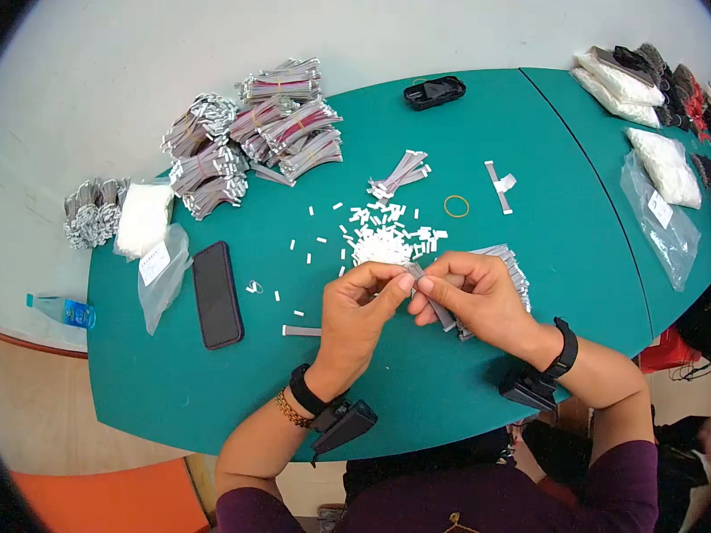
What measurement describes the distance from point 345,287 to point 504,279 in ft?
0.467

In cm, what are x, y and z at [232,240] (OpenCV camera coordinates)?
(-19.7, -4.1, 40.6)

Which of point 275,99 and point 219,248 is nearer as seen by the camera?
point 275,99

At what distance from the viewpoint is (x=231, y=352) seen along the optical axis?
34.7cm

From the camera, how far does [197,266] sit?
1.293 feet

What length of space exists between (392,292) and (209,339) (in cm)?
29.5

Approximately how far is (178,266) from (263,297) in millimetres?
137

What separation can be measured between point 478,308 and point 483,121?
33.9 centimetres

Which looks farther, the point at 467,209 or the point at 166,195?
the point at 166,195

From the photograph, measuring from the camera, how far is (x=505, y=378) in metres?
0.238

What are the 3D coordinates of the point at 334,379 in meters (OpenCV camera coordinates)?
(-0.020, 0.102, 0.232)

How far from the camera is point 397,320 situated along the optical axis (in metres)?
0.282

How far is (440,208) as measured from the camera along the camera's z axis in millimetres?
350

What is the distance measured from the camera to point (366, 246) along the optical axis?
350 millimetres

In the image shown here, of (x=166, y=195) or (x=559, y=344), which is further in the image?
(x=166, y=195)

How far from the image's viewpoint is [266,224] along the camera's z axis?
0.401 metres

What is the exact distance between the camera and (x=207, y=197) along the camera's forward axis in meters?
0.402

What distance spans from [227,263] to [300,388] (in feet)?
0.761

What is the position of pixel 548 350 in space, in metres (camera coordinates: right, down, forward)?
(0.178, 0.081, 0.199)

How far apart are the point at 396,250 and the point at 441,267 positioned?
11.3 cm

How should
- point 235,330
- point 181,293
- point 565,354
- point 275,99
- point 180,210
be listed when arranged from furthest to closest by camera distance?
point 180,210 → point 181,293 → point 235,330 → point 275,99 → point 565,354

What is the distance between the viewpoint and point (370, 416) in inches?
8.93

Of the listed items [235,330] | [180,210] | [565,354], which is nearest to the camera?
[565,354]
